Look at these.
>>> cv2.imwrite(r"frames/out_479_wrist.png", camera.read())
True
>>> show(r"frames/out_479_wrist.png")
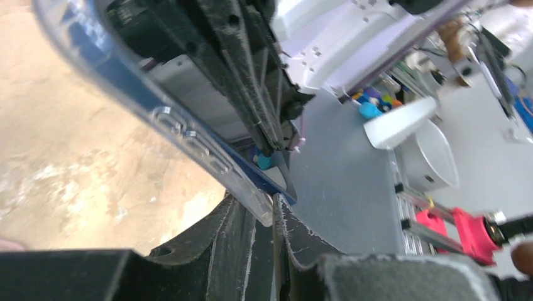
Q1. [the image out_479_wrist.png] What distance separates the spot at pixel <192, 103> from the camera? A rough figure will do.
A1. about 7 in

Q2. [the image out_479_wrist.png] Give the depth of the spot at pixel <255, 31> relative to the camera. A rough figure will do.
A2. about 7 in

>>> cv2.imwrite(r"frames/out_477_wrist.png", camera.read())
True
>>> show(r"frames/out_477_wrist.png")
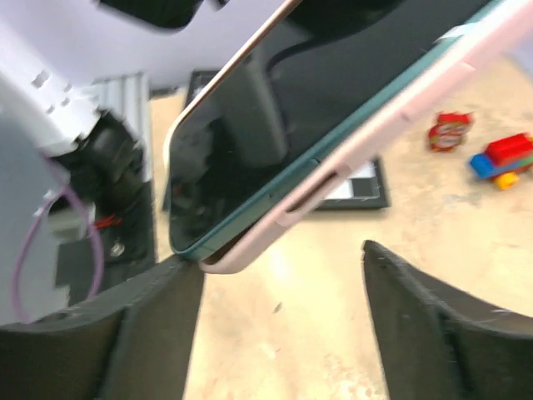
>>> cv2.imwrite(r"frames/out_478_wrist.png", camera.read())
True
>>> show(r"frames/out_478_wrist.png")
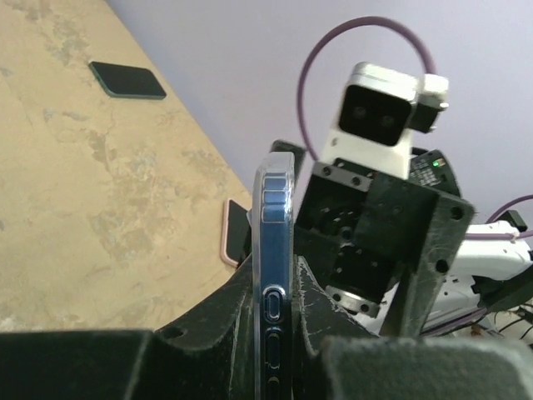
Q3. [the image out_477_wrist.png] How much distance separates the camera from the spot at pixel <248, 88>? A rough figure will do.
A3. about 5 in

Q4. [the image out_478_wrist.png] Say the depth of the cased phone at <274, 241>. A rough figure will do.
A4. about 4 in

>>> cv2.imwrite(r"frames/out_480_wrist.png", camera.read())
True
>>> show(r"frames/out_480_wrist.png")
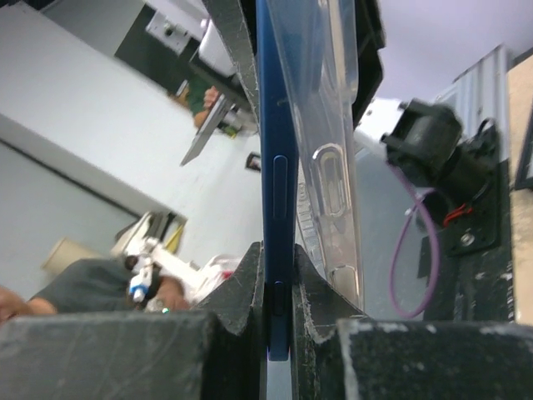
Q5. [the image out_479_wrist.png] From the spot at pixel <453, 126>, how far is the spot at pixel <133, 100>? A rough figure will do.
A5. about 114 in

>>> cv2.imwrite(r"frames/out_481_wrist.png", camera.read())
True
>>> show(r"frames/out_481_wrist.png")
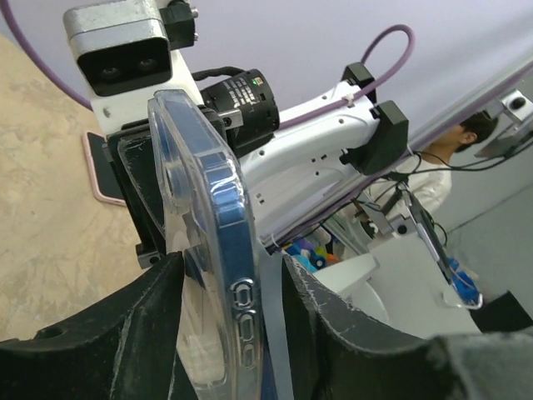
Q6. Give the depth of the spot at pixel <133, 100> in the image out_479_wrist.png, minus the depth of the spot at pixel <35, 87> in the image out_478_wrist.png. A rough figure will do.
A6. -18 in

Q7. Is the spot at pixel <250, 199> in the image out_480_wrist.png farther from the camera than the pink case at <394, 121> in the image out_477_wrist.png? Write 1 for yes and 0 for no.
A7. 1

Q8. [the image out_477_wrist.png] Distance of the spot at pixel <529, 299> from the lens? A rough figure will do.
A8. about 17 in

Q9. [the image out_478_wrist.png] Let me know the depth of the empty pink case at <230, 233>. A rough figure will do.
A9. about 27 in

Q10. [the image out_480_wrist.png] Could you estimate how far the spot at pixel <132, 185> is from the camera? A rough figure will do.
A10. about 105 in

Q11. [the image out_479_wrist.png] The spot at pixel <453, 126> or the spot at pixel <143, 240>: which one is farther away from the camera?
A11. the spot at pixel <453, 126>

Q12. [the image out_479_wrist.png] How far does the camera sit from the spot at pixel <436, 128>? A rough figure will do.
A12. about 48 in

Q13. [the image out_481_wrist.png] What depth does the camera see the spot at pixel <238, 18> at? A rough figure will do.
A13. about 26 in

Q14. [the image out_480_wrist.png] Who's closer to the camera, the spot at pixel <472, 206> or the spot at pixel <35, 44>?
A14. the spot at pixel <472, 206>

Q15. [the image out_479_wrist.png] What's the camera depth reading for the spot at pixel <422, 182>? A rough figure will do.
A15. about 40 in

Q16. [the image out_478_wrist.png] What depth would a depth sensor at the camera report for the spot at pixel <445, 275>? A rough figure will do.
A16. about 7 in

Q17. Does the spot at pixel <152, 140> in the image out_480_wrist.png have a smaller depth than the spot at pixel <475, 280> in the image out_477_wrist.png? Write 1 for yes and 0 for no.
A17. 0

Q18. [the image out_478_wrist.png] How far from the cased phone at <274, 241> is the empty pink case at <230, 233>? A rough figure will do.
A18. about 23 in

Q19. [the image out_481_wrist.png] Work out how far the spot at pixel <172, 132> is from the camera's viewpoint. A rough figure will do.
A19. about 4 in

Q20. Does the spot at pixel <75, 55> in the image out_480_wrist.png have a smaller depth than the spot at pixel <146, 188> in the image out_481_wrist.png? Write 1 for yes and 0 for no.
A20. 0

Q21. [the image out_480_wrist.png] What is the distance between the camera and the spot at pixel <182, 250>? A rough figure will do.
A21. about 106 in

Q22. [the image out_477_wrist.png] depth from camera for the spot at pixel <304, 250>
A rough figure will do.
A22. about 19 in

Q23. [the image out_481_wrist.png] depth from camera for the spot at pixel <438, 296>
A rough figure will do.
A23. about 99 in

